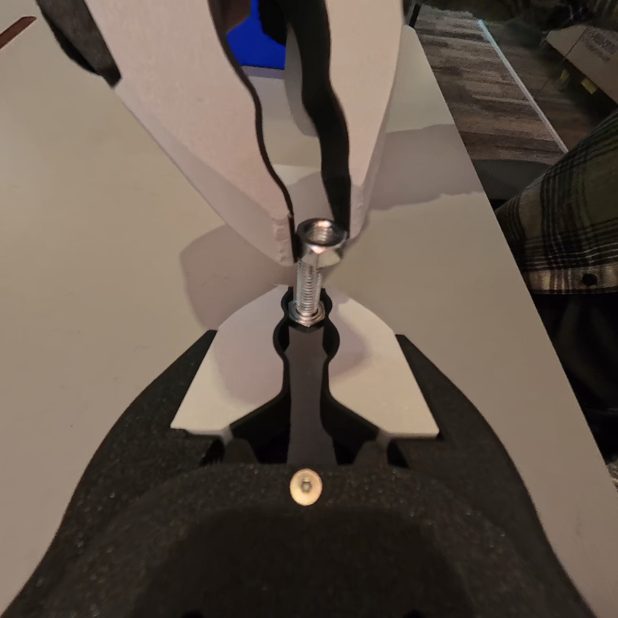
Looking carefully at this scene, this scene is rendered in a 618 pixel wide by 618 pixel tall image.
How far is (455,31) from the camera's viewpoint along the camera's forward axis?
2.529 m

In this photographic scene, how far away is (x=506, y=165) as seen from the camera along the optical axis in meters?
0.384

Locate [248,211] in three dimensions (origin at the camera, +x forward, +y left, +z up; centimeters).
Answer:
(6.9, 1.6, 2.6)

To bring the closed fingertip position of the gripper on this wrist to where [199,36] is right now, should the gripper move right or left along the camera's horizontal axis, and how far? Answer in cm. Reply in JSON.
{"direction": "left", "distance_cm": 2.1}

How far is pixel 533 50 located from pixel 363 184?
3.928m

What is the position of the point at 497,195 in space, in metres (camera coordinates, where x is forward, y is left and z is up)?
(0.354, -0.258, 0.155)

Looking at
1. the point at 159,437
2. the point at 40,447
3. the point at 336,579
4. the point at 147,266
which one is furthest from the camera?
the point at 147,266

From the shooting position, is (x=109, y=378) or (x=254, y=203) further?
(x=109, y=378)

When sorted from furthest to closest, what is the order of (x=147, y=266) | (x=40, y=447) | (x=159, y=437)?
(x=147, y=266)
(x=40, y=447)
(x=159, y=437)

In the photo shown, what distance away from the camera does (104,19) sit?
4.7 cm

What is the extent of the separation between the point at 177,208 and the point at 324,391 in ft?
0.763

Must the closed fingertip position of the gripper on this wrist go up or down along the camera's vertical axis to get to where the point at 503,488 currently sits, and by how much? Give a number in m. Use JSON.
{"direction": "down", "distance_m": 0.047}

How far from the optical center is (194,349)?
0.086 meters

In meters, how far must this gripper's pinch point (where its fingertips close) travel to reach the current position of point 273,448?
0.097

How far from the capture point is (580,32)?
6.472ft

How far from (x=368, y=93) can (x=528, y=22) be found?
295 mm

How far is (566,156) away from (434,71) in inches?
104.02

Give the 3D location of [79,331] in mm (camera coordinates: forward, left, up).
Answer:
(178, 157, -16)

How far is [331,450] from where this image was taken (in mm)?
159

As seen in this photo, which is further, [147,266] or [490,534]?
[147,266]

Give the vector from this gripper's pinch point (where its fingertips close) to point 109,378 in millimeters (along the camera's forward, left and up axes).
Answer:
(22, 127, -54)

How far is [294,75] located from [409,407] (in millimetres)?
120

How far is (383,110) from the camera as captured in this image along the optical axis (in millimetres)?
71

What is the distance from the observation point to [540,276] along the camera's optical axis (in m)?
0.284

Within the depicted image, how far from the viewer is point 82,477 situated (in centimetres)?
5.4

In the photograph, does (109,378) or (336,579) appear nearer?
(336,579)

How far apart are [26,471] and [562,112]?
3146mm
